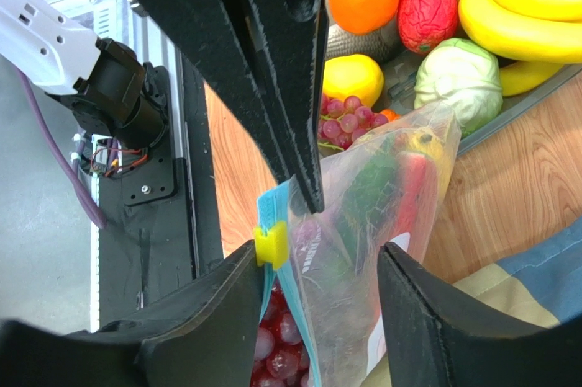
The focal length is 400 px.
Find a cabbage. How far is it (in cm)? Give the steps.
Location: (459, 68)
Edge pixels: (422, 62), (500, 108)
Apparent span = sqrt((500 - 422)**2 + (108 - 62)**2) = 91 px
Real span ~ 9.1 cm
Depth = focal length * real span / apparent span = 400 * 9.1 / 91 = 40.0 cm
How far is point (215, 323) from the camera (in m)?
0.086
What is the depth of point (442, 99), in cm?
38.4
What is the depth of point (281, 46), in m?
0.103
